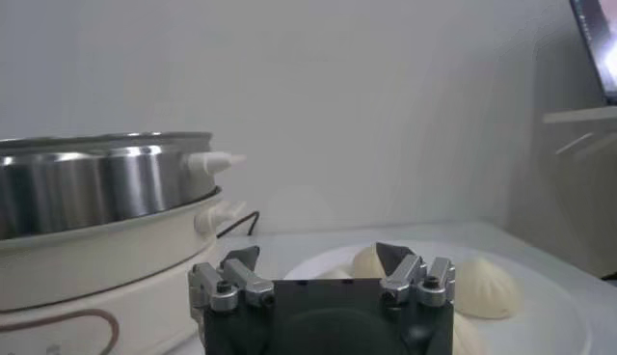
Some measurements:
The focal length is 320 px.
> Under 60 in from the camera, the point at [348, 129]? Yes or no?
yes
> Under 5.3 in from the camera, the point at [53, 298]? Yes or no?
no
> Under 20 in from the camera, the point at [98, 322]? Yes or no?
yes
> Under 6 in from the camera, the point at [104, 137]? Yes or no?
no
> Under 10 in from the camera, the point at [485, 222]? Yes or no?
no
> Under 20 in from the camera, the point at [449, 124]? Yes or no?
no
